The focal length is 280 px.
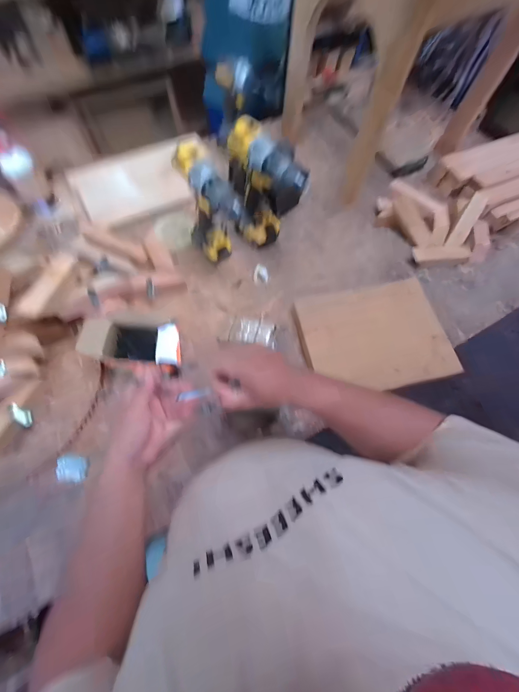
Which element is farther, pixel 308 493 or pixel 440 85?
pixel 440 85

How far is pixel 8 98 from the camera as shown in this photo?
1260 millimetres

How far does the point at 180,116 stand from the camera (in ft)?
5.414

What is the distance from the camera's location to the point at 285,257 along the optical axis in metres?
0.773

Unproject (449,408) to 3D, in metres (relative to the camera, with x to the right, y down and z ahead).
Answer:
(0.918, 0.305, 1.375)

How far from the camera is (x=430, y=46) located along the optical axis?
3.496 ft

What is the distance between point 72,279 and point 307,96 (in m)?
1.084

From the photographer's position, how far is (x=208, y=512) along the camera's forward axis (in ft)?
0.963

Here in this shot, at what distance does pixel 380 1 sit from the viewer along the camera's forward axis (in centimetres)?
53.4

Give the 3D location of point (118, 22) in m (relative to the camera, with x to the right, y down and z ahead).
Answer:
(-0.606, -1.394, 1.223)

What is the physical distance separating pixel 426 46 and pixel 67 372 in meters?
1.657

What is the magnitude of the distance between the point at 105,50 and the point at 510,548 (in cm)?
202.6

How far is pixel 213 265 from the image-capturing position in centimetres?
75.7

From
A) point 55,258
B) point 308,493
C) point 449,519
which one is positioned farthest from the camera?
point 55,258

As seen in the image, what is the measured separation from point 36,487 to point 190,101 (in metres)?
1.947

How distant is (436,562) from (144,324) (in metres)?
0.623

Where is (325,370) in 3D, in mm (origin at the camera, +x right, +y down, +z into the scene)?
(143, 53, 622)

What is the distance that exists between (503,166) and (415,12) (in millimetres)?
707

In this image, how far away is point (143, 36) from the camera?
1.287 m

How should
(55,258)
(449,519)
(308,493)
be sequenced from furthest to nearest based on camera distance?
(55,258) → (308,493) → (449,519)

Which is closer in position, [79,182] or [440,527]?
[440,527]

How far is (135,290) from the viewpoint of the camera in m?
0.681
